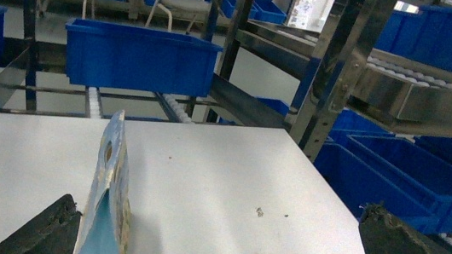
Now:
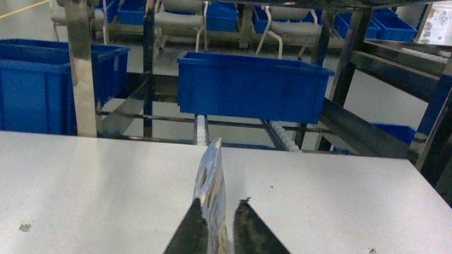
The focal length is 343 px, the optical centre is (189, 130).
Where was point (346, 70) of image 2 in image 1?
[232, 47]
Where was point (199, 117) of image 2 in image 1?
[91, 89]
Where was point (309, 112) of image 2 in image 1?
[199, 86]
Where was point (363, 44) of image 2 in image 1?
[247, 24]
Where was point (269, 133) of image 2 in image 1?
[163, 106]
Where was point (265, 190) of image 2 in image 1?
[164, 161]
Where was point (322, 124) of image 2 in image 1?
[211, 98]
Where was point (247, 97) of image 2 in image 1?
[141, 70]
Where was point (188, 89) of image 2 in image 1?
[77, 59]
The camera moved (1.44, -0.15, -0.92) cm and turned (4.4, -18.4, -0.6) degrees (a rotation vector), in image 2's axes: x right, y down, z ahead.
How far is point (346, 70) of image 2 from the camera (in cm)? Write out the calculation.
Same point in image 1: (232, 47)
Lens distortion: small
Corrected for the turn = (232, 47) rotated by (-4.4, 18.4, 0.6) degrees = (352, 69)
Parallax in x = 352 - 346 = 6 px, too small to triangulate
Depth by eye ≈ 124.1 cm
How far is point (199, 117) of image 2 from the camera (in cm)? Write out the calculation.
Same point in image 1: (91, 89)
Lens distortion: small
Corrected for the turn = (91, 89) rotated by (-4.4, 18.4, 0.6) degrees = (204, 116)
Parallax in x = 204 - 199 = 5 px, too small to triangulate
Depth by eye ≈ 105.3 cm
